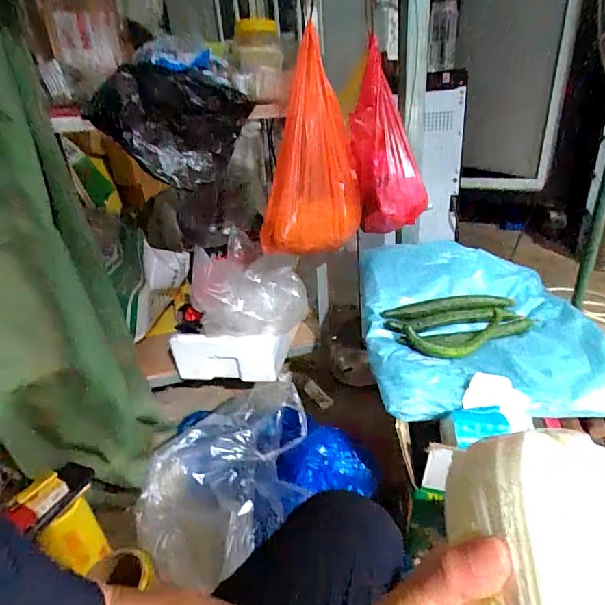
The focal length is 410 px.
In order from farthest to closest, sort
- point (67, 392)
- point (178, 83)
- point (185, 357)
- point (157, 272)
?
point (157, 272) > point (185, 357) > point (67, 392) > point (178, 83)

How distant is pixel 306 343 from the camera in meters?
1.198

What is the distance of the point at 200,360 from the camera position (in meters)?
1.084

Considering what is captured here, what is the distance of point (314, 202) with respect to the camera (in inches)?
35.60

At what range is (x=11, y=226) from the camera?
835 mm

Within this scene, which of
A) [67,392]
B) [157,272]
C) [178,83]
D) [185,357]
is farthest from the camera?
[157,272]

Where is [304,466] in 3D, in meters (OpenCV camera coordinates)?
(0.004, 0.335, 0.841)

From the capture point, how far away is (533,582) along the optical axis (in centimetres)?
19.0

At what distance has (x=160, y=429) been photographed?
113.9cm

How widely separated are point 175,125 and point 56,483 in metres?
0.739

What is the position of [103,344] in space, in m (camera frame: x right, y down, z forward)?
(-0.462, 0.098, 0.953)

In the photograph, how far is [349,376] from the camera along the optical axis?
1.330m

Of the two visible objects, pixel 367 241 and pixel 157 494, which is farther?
pixel 367 241

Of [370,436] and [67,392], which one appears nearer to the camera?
[67,392]

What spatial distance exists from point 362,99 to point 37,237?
29.97 inches

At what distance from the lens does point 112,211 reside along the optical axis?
2.141 metres

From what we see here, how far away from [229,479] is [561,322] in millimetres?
755

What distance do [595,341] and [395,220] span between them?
456 millimetres

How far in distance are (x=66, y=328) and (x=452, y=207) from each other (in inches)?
41.08

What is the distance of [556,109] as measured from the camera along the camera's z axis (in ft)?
6.133

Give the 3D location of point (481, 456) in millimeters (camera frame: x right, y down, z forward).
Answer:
(104, 90, 240)

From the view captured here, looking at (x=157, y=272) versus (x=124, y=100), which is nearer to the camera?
(x=124, y=100)

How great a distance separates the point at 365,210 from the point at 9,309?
811 millimetres
